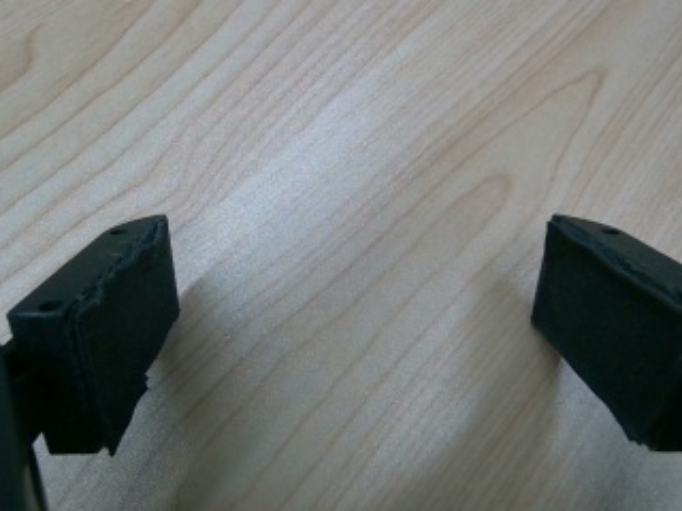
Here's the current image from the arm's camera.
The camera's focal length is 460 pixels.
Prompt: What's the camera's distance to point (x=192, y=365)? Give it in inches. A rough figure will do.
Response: I'd say 4 inches.

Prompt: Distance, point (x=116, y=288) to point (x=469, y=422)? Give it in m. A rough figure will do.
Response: About 0.07 meters.

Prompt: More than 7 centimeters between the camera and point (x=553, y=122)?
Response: yes

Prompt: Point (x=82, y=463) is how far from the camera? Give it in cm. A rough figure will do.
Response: Estimated at 9 centimeters.

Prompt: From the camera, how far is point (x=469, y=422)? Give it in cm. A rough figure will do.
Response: It's roughly 9 centimeters from the lens.

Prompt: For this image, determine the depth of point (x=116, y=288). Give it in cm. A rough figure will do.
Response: 7 centimeters.

